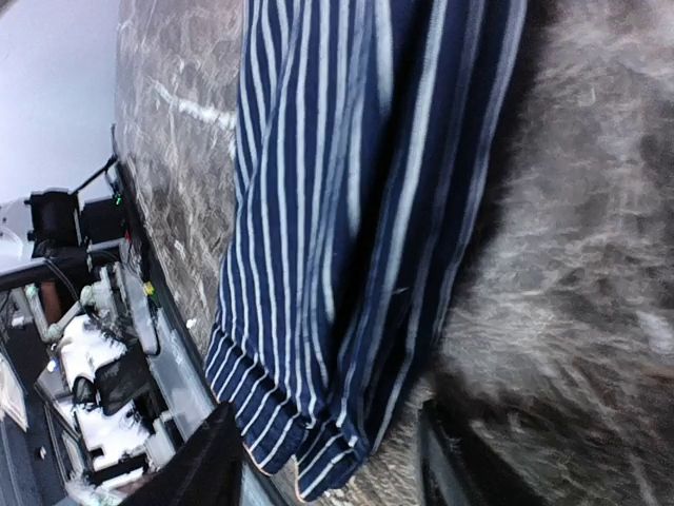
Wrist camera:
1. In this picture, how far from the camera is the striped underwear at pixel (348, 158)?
approximately 2.8 inches
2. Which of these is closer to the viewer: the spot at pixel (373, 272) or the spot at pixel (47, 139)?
the spot at pixel (373, 272)
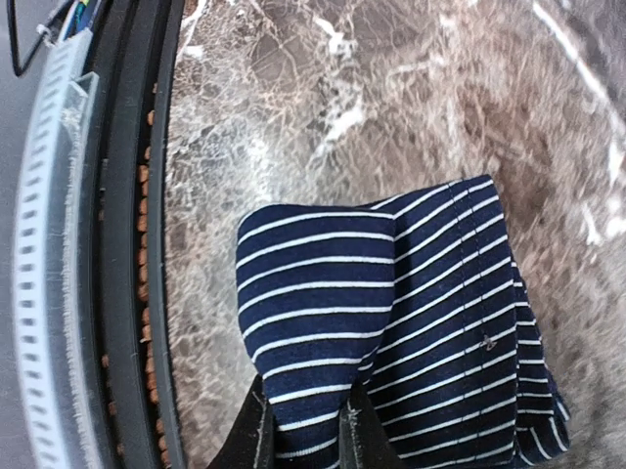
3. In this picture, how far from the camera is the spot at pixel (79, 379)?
approximately 5.3 inches
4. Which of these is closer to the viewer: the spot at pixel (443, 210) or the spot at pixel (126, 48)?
the spot at pixel (443, 210)
